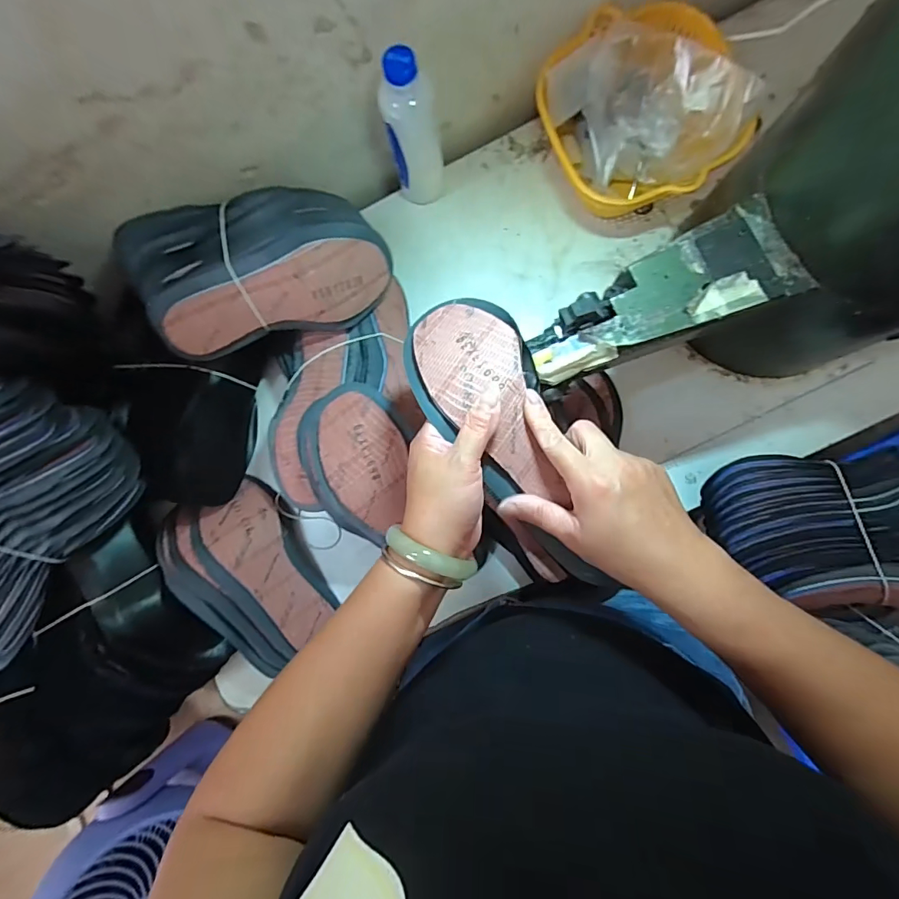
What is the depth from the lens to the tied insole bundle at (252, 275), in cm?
47.1
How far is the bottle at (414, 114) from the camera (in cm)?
49.5
